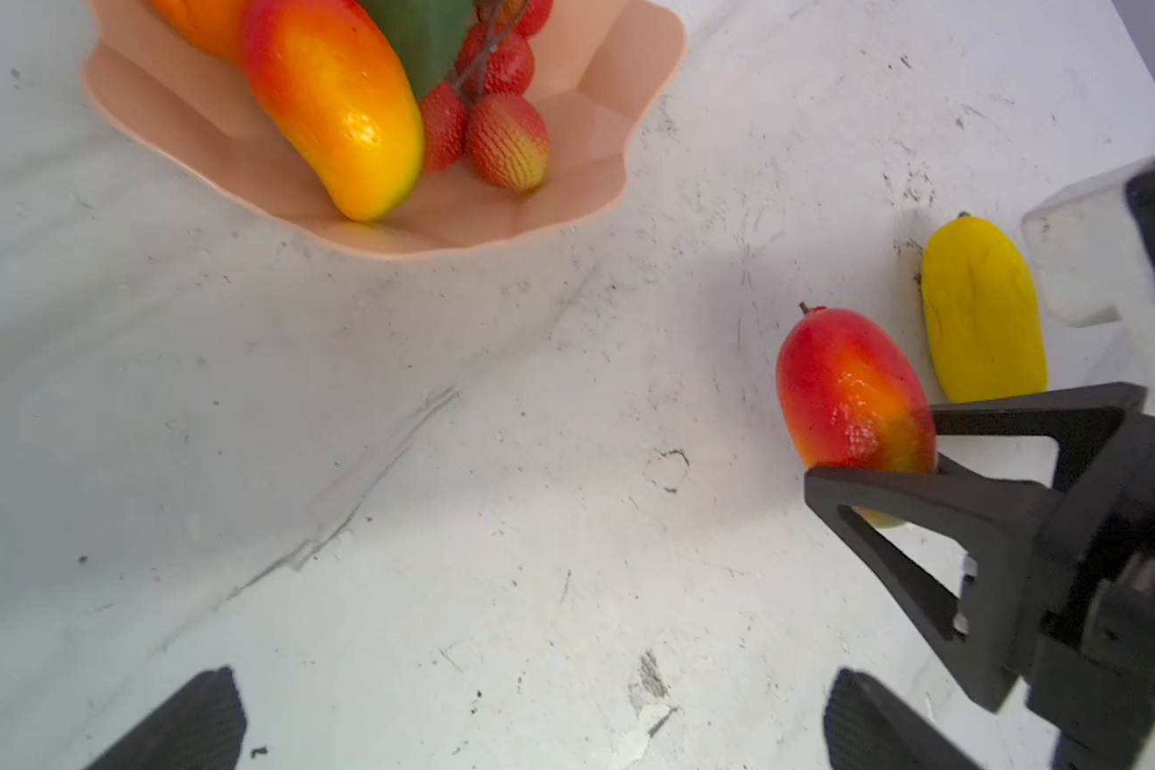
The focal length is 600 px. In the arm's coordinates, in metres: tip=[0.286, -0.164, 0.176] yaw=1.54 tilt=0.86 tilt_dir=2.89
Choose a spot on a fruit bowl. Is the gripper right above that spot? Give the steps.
Fruit bowl: at (632, 77)
Going straight down, the gripper lands at: (436, 655)
Offset right in the image ≈ 0.074 m
Offset up in the image ≈ 0.237 m
Image right, in the arm's axes = (cos(yaw), sin(yaw)) = (cos(1.54), sin(1.54)) = (0.031, 1.000)
Image up, in the arm's axes = (-sin(yaw), cos(yaw)) = (-1.000, 0.031)
Move = offset right × image right + offset up × image up = 0.074 × (0.031, 1.000) + 0.237 × (-1.000, 0.031) = (-0.235, 0.081) m
New position = tip + move = (0.286, -0.164) + (-0.235, 0.081) = (0.051, -0.083) m
Distance to move = √((-0.235)² + 0.081²) = 0.249 m
Lined up (within 0.02 m)? 0.249 ≥ 0.02, so no
